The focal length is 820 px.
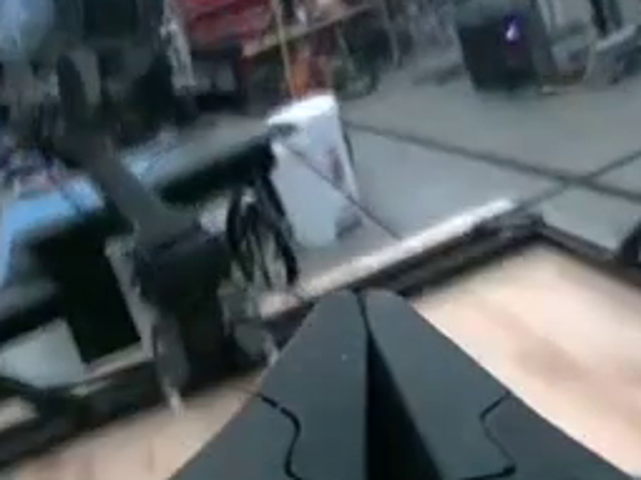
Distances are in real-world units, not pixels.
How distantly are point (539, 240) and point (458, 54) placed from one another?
4.769m

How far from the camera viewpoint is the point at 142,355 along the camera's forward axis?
0.978 m

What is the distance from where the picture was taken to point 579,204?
3.645 m

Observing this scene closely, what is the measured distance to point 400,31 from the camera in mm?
5367

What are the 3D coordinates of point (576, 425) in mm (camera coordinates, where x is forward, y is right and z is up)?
(582, 175, -127)

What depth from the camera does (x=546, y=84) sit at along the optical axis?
5.481 meters

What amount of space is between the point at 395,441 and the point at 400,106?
18.867 feet

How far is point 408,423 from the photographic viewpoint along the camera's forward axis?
0.075 meters

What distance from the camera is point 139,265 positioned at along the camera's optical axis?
0.811 metres

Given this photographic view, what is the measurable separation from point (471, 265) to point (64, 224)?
62.8 centimetres

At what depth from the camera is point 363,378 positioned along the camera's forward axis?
8.4 centimetres

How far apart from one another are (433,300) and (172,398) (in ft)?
0.936

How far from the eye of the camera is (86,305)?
1223 mm

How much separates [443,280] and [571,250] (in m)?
0.136

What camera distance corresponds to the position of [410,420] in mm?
74

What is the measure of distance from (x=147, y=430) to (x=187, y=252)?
17.6cm

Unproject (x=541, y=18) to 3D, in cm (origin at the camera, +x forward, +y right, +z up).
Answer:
(539.1, 143.9, 145.0)

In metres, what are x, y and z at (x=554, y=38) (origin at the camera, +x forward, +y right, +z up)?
(5.413, 1.524, 1.321)
